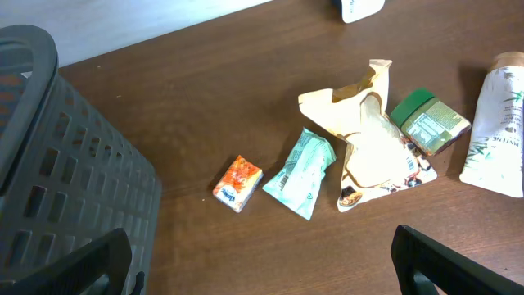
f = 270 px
how much do we shift the wrist sideways to center the fingers on the green lid at pixel (x=419, y=97)
Round it. -> 22 centimeters to the right
Is the jar at pixel (x=430, y=123) leftwards compared to the claw? -> no
Tell me the distance from the viewpoint to the jar at pixel (x=430, y=123). Round it. -> 36 centimeters
How far away does the green lid at pixel (x=419, y=97) sit from the point where this was shot? Round it. -> 38 centimeters
